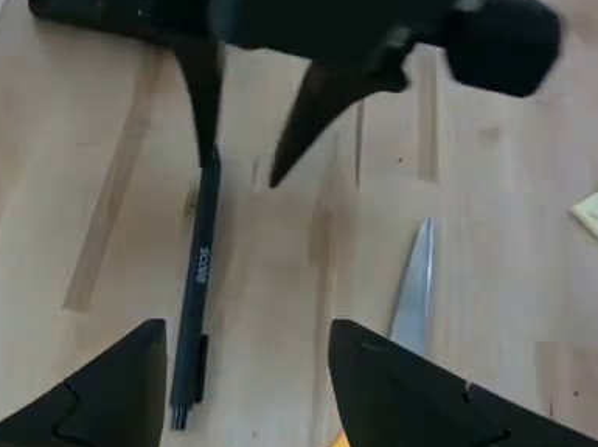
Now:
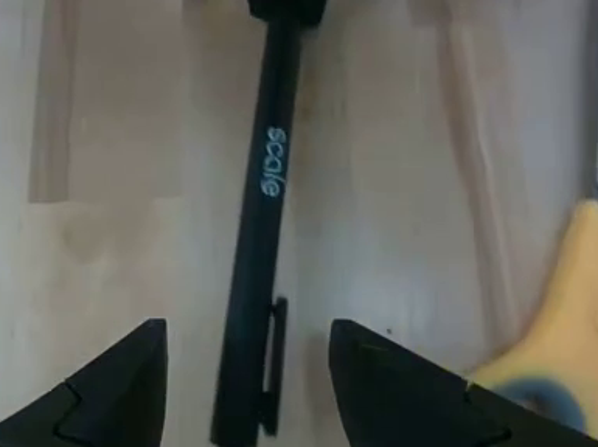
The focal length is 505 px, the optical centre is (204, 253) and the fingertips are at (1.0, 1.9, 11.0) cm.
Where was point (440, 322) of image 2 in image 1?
[283, 431]
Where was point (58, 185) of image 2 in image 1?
[82, 301]
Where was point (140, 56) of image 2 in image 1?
[151, 237]
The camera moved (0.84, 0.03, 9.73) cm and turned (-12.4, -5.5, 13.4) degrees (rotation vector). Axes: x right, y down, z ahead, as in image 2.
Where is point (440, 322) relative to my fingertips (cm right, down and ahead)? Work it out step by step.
Match in image 1: (283, 431)
Lens distortion: small
With the camera's turn undone = (283, 431) rotated by (12.4, 5.5, -13.4) degrees = (354, 291)
Disparity in x = 354 - 440 = -86 px
Pixels from centre = 354 - 204 = 150 px
Depth = (focal length * move right - pixels from centre * move ahead) / disparity = (505 * 0.84 - 150 * 9.73) / (-86) = (424.2 - 1459.5) / (-86) = -1035.3 / (-86) = 12.0 cm
Right of the camera = (x - centre x) * depth / focal length = (440 - 204) * 12.0 / 505 = 5.6 cm
Down from the camera = (y - centre y) * depth / focal length = (322 - 253) * 12.0 / 505 = 1.6 cm
Offset = (right, down, depth) - fingertips = (5.6, 1.6, 12.0) - (1.0, 1.9, 11.0) = (4.6, -0.3, 1.0) cm
Between the fingers? maybe
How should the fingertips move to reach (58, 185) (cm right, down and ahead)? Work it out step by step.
Match in image 1: (82, 301)
Lens distortion: small
With the camera's turn undone = (82, 301) rotated by (12.4, 5.5, -13.4) degrees = (134, 213)
Disparity in x = 134 - 58 = 76 px
Pixels from centre = 134 - 204 = -70 px
Depth = (focal length * move right - pixels from centre * move ahead) / disparity = (505 * 0.84 - (-70) * 9.73) / 76 = (424.2 - (-681.1)) / 76 = 1105.3 / 76 = 14.5 cm
Right of the camera = (x - centre x) * depth / focal length = (58 - 204) * 14.5 / 505 = -4.2 cm
Down from the camera = (y - centre y) * depth / focal length = (185 - 253) * 14.5 / 505 = -2.0 cm
Offset = (right, down, depth) - fingertips = (-4.2, -2.0, 14.5) - (1.0, 1.9, 11.0) = (-5.2, -3.9, 3.5) cm
Between the fingers? no
